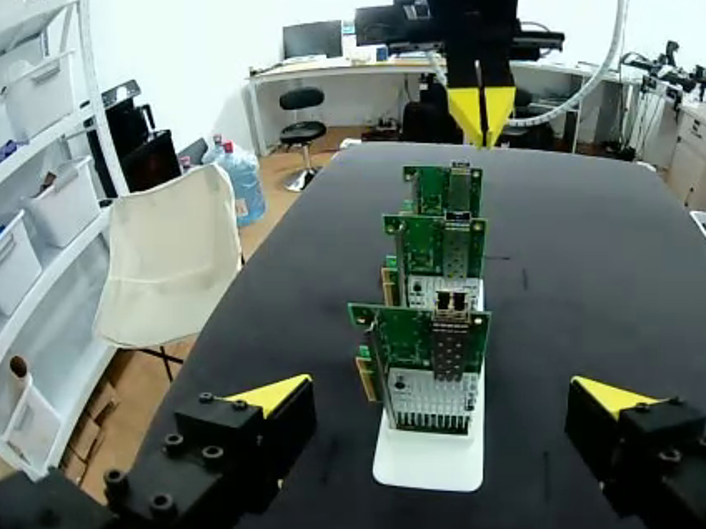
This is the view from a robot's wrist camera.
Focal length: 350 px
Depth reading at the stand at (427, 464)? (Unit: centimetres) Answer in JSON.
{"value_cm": 22.5}
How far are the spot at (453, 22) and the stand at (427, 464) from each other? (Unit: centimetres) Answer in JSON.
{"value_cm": 33.4}
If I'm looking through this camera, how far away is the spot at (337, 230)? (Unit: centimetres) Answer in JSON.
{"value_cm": 48.9}
